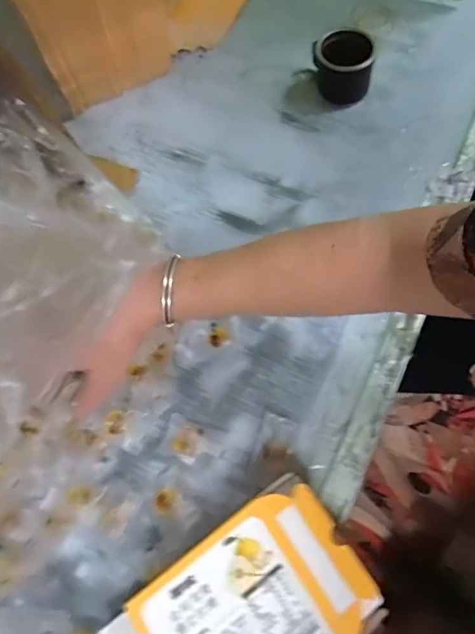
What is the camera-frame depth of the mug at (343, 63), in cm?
53.9
